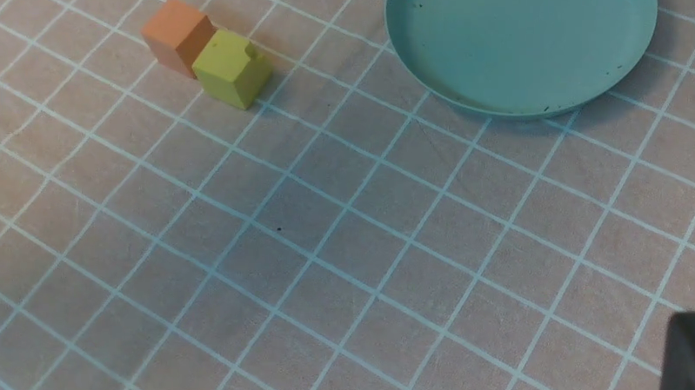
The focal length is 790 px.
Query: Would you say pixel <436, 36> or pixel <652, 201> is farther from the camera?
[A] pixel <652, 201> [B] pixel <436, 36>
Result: B
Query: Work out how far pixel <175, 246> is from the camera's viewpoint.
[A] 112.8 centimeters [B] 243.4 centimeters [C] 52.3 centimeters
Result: C
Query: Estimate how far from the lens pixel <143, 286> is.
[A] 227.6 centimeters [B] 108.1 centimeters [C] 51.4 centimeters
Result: C
